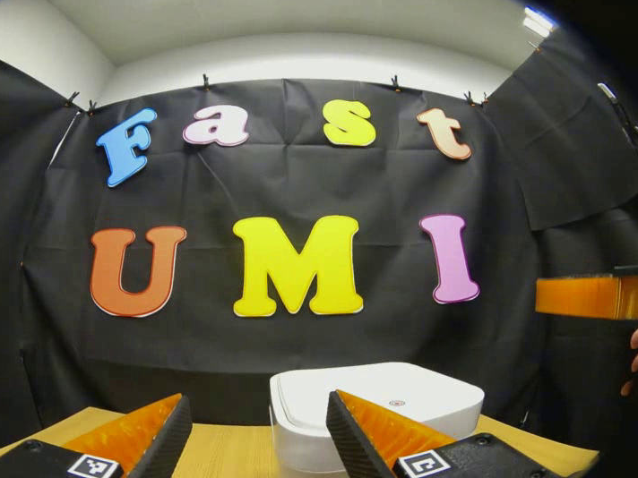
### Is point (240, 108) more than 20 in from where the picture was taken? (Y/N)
Y

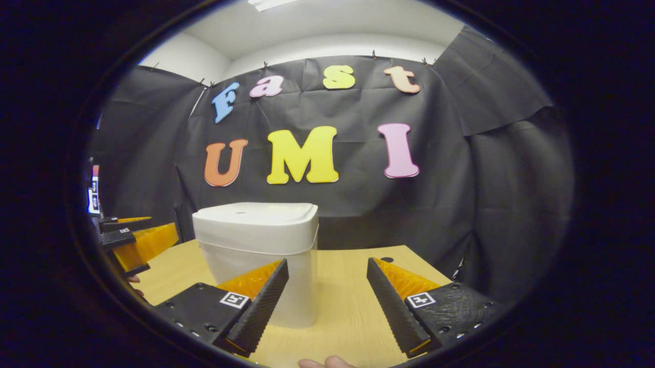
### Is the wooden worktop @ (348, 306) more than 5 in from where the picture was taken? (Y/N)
Y

